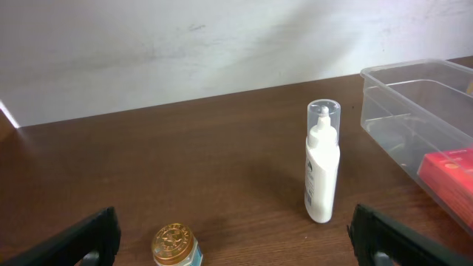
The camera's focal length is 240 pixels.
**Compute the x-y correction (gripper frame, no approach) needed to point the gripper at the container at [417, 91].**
31 cm right and 4 cm down

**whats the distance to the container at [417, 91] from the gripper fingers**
45 cm

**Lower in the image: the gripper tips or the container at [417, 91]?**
The gripper tips

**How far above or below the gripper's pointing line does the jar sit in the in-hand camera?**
12 cm down

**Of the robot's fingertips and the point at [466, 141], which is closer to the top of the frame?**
The point at [466, 141]

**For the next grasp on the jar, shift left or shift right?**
Left

